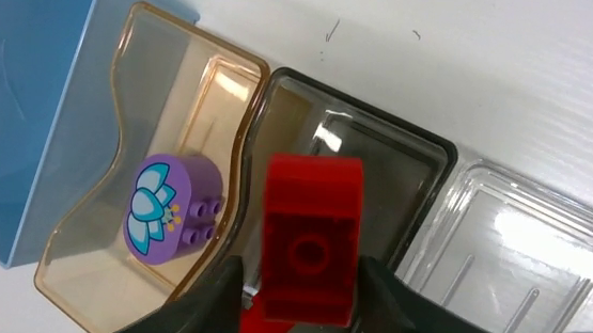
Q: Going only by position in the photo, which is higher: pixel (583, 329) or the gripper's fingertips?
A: the gripper's fingertips
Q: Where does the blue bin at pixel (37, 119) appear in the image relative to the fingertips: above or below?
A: above
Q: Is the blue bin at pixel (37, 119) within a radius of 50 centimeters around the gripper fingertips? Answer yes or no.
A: yes
